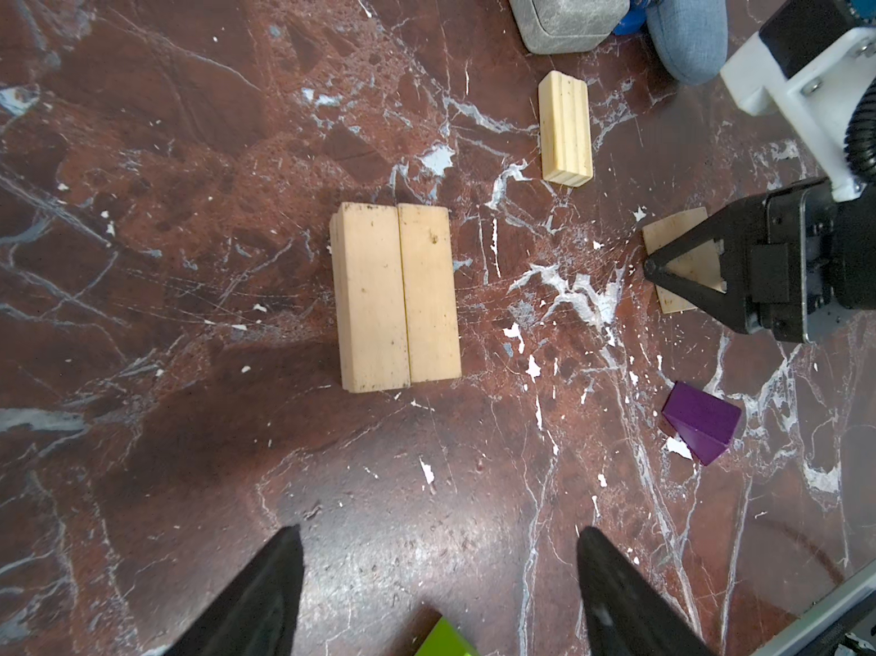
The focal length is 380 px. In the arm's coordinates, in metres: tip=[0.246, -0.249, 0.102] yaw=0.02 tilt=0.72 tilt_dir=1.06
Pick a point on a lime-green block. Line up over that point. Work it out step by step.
Lime-green block: at (441, 647)
Going straight down, the gripper lands at: (358, 477)
Error right in the picture ≈ 0.038 m
Error up in the picture ≈ -0.071 m
Picture right, in the arm's axes = (cos(yaw), sin(yaw)) = (cos(0.02), sin(0.02)) = (1.000, 0.020)
Picture up, in the arm's axes = (-sin(yaw), cos(yaw)) = (-0.020, 1.000)
Move = error right × picture right + error up × picture up = 0.038 × (1.000, 0.020) + (-0.071) × (-0.020, 1.000) = (0.039, -0.070) m
Goal = tip + move = (0.246, -0.249) + (0.039, -0.070) = (0.285, -0.319) m
Distance to move = √(0.039² + (-0.070)²) = 0.080 m
Lined up already (within 0.02 m)? 0.080 ≥ 0.02, so no
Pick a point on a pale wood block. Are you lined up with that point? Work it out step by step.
Pale wood block: at (365, 242)
Going straight down, the gripper lands at: (358, 477)
Error right in the picture ≈ -0.006 m
Error up in the picture ≈ 0.097 m
Picture right, in the arm's axes = (cos(yaw), sin(yaw)) = (cos(0.02), sin(0.02)) = (1.000, 0.020)
Picture up, in the arm's axes = (-sin(yaw), cos(yaw)) = (-0.020, 1.000)
Move = error right × picture right + error up × picture up = -0.006 × (1.000, 0.020) + 0.097 × (-0.020, 1.000) = (-0.008, 0.097) m
Goal = tip + move = (0.246, -0.249) + (-0.008, 0.097) = (0.238, -0.152) m
Distance to move = √((-0.008)² + 0.097²) = 0.097 m
Lined up (within 0.02 m)? 0.097 ≥ 0.02, so no
